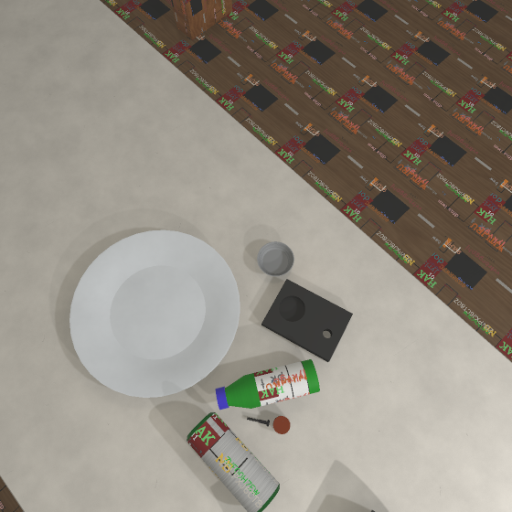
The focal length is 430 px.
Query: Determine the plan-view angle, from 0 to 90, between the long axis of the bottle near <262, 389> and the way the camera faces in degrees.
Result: 79
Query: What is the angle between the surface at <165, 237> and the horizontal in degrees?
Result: 20
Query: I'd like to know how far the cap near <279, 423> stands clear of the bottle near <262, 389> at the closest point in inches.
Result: 0.7
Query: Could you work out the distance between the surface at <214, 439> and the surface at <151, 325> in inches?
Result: 7.9
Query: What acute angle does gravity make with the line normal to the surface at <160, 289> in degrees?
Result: 0
